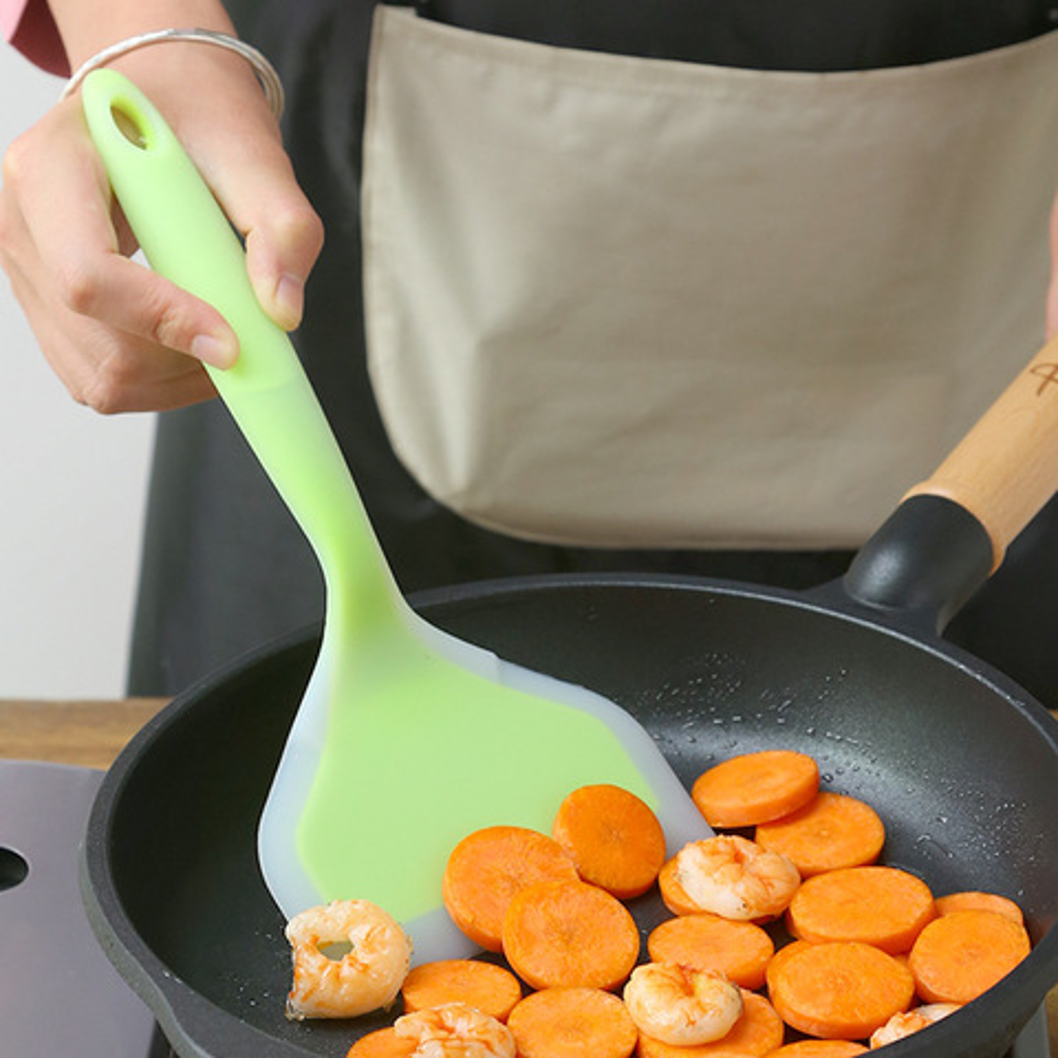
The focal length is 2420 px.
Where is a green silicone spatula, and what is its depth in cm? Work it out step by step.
Location: (375, 666)
Edge pixels: (104, 71), (468, 951)
Size in pixels = sqrt((468 - 104)^2 + (951 - 71)^2) = 952 px
True size ≈ 27.5 cm
Depth = focal length * true size / size in pixels = 2420 * 27.5 / 952 = 69.9 cm
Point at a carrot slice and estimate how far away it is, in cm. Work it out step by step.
Location: (862, 907)
Edge pixels: (787, 911), (933, 907)
Size in pixels = sqrt((933 - 787)^2 + (911 - 907)^2) = 146 px
True size ≈ 4.1 cm
Depth = focal length * true size / size in pixels = 2420 * 4.1 / 146 = 68.0 cm
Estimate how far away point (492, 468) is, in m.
0.903
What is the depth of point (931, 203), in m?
0.855
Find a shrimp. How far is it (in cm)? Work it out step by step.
Location: (344, 959)
Edge pixels: (287, 1008), (395, 922)
Size in pixels = sqrt((395 - 287)^2 + (1008 - 922)^2) = 138 px
True size ≈ 3.7 cm
Depth = focal length * true size / size in pixels = 2420 * 3.7 / 138 = 64.9 cm
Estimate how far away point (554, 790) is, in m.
0.720
